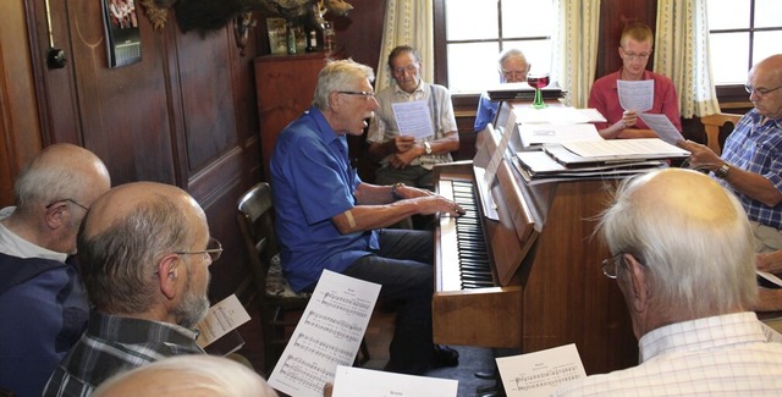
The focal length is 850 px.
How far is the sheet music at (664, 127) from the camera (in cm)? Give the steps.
Edge pixels: (645, 112), (677, 145)
Physical span ≈ 17.5 cm
Span in the image = √((677 - 645)² + (145 - 112)²) = 46 px
Distance = focal length × physical span / span in the image = 850 × 17.5 / 46 = 323.4 cm
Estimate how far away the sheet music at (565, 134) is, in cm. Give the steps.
Edge pixels: (519, 136), (599, 134)
Physical span ≈ 26.4 cm
Span in the image = √((599 - 519)² + (136 - 134)²) = 80 px
Distance = focal length × physical span / span in the image = 850 × 26.4 / 80 = 280.5 cm
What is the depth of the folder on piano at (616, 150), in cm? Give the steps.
Edge pixels: (550, 155), (678, 147)
Physical span ≈ 34.7 cm
Span in the image = √((678 - 550)² + (155 - 147)²) = 128 px
Distance = focal length × physical span / span in the image = 850 × 34.7 / 128 = 230.4 cm
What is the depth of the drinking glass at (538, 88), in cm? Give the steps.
Edge pixels: (537, 74), (537, 108)
Physical span ≈ 13.8 cm
Span in the image = 108 - 74 = 34 px
Distance = focal length × physical span / span in the image = 850 × 13.8 / 34 = 345.0 cm
